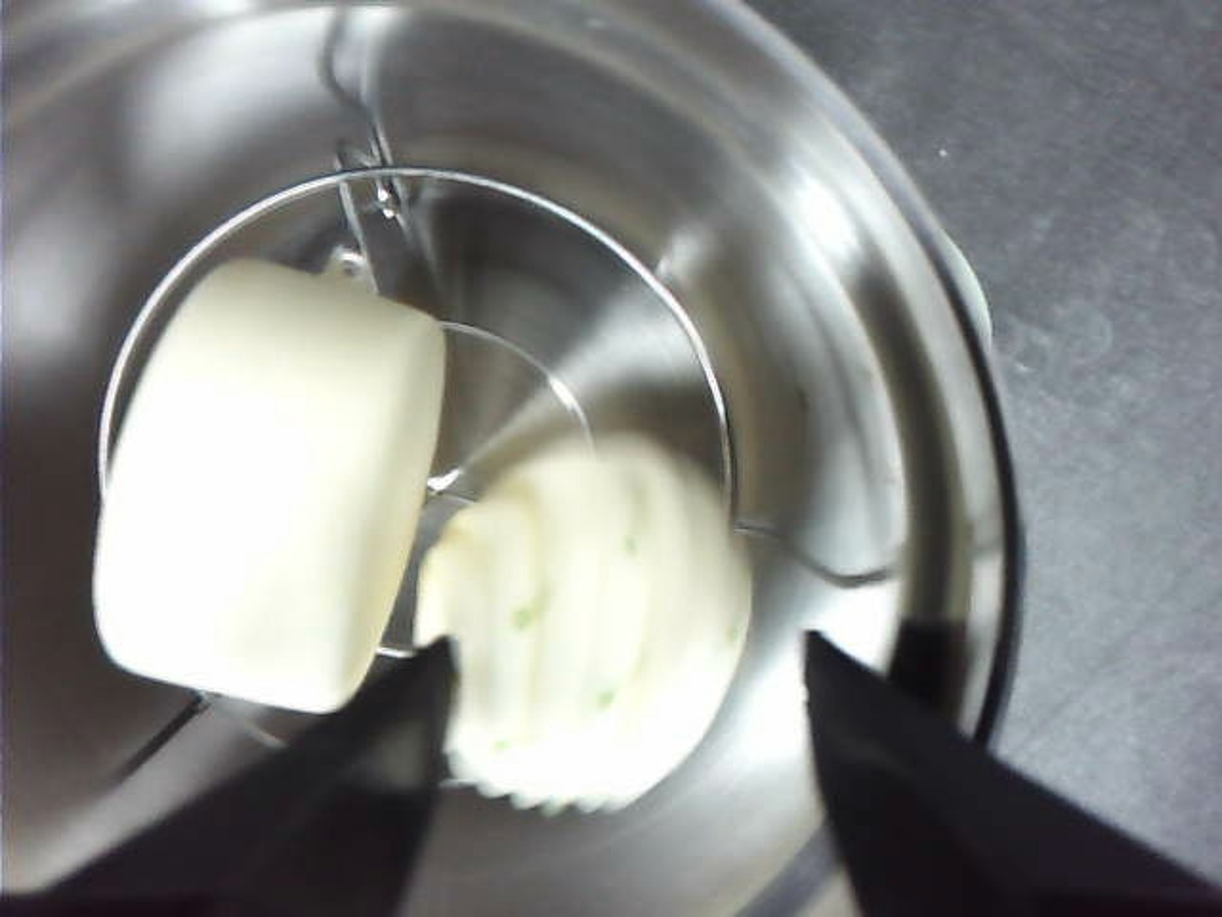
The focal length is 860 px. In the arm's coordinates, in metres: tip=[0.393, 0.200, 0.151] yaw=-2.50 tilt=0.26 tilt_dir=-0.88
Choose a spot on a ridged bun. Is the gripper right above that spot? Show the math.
Ridged bun: at (594, 621)
Going straight down, the gripper lands at: (633, 662)
Error right in the image ≈ -0.005 m
Error up in the image ≈ 0.006 m
Image right, in the arm's axes = (cos(yaw), sin(yaw)) = (cos(-2.50), sin(-2.50)) = (-0.801, -0.598)
Image up, in the arm's axes = (-sin(yaw), cos(yaw)) = (0.598, -0.801)
Move = error right · image right + error up · image up = -0.005 · (-0.801, -0.598) + 0.006 · (0.598, -0.801) = (0.008, -0.002) m
Goal = tip + move = (0.393, 0.200) + (0.008, -0.002) = (0.401, 0.198) m
Length of the move = √(0.008² + (-0.002)²) = 0.008 m
Lined up (within 0.02 m)? 0.008 < 0.02, so yes
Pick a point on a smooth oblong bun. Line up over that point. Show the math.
Smooth oblong bun: at (256, 507)
Going straight down, the gripper lands at: (633, 662)
Error right in the image ≈ -0.048 m
Error up in the image ≈ 0.024 m
Image right, in the arm's axes = (cos(yaw), sin(yaw)) = (cos(-2.50), sin(-2.50)) = (-0.801, -0.598)
Image up, in the arm's axes = (-sin(yaw), cos(yaw)) = (0.598, -0.801)
Move = error right · image right + error up · image up = -0.048 · (-0.801, -0.598) + 0.024 · (0.598, -0.801) = (0.053, 0.009) m
Goal = tip + move = (0.393, 0.200) + (0.053, 0.009) = (0.446, 0.209) m
Length of the move = √(0.053² + 0.009²) = 0.054 m
Lined up before moving (within 0.02 m)? 0.054 ≥ 0.02, so no
